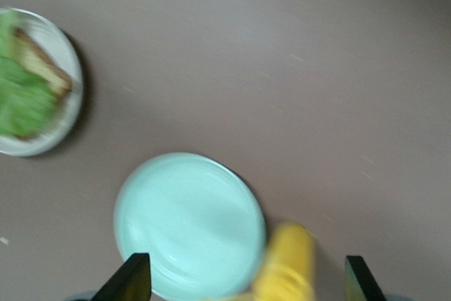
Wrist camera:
[request] Along the gripper's pointing direction, how far is the fingertip plane from the mint-green plate at (187, 212)?
[reply] 0.283 metres.
[request] Left/right offset of the mint-green plate at (187, 212) with respect to the end effector?
[reply] Left 0.101 metres.
